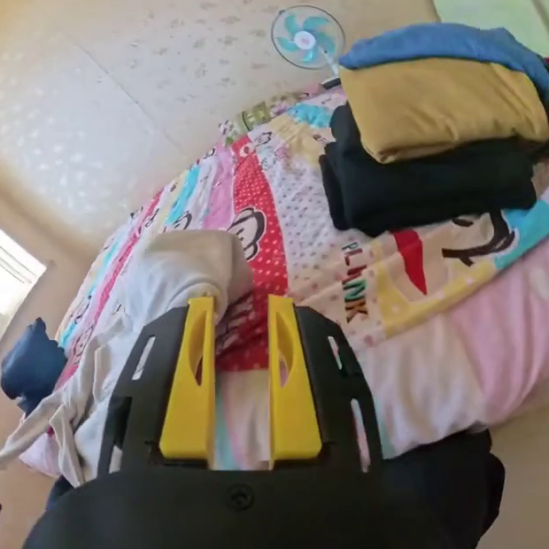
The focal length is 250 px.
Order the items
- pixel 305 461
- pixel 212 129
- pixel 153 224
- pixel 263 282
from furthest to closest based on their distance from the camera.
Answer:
pixel 212 129 → pixel 153 224 → pixel 263 282 → pixel 305 461

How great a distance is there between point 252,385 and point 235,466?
0.09 meters

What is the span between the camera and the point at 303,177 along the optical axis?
551 millimetres

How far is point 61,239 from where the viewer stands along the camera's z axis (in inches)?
64.89

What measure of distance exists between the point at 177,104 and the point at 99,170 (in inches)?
28.68

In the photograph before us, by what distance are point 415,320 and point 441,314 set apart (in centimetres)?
2.6

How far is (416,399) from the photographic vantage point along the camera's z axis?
0.17 meters

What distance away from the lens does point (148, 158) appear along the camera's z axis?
146.8 centimetres

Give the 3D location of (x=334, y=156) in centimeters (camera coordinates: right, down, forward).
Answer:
(11.2, -21.4, 42.7)

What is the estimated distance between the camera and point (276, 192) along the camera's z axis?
22.20 inches

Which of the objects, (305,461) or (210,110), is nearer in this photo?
(305,461)

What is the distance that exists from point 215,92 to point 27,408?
1.85 meters

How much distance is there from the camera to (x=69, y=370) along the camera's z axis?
612 mm

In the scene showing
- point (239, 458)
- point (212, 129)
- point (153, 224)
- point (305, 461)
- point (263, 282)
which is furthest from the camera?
point (212, 129)

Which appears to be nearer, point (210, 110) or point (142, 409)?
point (142, 409)

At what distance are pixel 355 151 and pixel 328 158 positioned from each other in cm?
17.8

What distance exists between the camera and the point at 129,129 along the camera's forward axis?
1.32 meters

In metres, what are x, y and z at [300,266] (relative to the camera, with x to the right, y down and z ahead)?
(0.035, -0.010, 0.338)

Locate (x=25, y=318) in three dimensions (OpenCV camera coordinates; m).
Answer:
(-1.759, 0.255, 1.179)

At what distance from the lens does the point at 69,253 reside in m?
1.68

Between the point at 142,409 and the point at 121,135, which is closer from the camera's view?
the point at 142,409

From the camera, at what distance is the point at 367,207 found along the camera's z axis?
28.5 cm

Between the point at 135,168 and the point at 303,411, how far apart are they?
6.197ft
